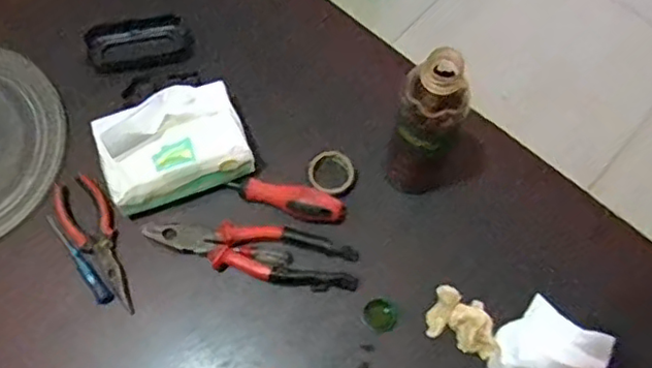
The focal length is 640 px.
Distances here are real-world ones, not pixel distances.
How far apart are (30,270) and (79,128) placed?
0.517 feet

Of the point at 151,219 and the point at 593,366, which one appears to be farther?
the point at 151,219

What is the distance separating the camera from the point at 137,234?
63.7 cm

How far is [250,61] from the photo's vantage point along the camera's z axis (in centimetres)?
74.7

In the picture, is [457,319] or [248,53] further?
[248,53]

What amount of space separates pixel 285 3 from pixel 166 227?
0.980 feet

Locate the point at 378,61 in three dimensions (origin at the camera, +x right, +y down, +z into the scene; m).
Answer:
(0.059, -0.139, 0.725)

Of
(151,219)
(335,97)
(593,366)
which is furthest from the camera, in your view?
(335,97)

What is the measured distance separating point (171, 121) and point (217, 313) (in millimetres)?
192

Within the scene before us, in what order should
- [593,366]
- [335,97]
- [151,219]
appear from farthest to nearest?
[335,97] > [151,219] > [593,366]

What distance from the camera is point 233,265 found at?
0.627 meters

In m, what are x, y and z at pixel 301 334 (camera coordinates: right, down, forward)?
(-0.024, 0.146, 0.617)

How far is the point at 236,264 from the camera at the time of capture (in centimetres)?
62.7

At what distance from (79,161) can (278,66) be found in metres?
0.242

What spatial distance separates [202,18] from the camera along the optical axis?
75.4cm

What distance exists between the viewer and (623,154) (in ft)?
5.438

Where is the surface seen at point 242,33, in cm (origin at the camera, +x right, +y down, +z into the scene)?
(-9.8, -17.6, 74.7)

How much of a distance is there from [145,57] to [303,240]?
28.2cm

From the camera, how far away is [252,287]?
0.624m

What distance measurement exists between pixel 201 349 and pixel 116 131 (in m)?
0.225

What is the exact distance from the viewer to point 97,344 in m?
0.612

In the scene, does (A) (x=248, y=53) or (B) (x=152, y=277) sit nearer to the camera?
(B) (x=152, y=277)

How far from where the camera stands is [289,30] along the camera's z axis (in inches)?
29.02
